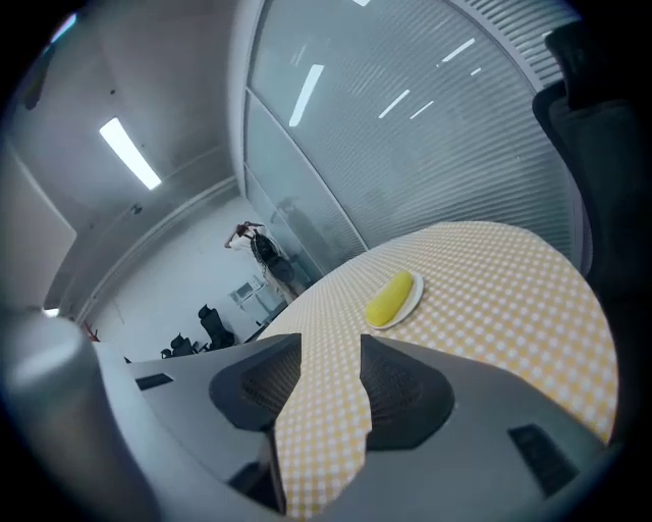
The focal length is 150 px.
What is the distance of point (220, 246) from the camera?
257.8 cm

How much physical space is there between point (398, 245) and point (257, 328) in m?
3.056

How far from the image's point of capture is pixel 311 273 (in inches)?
97.30

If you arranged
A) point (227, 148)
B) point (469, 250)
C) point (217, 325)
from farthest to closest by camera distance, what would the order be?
point (217, 325)
point (227, 148)
point (469, 250)

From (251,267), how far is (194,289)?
3.941 ft

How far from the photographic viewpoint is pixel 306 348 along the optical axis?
0.380 meters

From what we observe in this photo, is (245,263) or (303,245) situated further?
(245,263)

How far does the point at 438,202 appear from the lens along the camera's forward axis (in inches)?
21.08

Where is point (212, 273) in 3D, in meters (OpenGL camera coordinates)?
(-2.157, -0.239, -2.501)

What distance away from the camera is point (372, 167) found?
663 millimetres

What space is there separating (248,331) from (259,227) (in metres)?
2.003

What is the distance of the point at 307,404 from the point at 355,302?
287 millimetres

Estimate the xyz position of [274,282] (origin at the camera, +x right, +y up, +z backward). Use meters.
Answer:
(-0.801, -0.333, -2.258)

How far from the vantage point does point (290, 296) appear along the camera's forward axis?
2.350 m

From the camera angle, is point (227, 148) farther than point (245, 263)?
No

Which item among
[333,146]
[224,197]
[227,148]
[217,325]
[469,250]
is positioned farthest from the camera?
[224,197]

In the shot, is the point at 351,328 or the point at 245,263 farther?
the point at 245,263

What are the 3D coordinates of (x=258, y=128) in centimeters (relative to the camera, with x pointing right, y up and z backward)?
(-62.1, 118.9, -106.5)

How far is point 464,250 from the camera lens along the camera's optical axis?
296 mm

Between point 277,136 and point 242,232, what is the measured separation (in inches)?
62.71

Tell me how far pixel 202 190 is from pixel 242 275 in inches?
73.52

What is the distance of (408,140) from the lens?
46.6 centimetres

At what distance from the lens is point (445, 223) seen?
0.456m
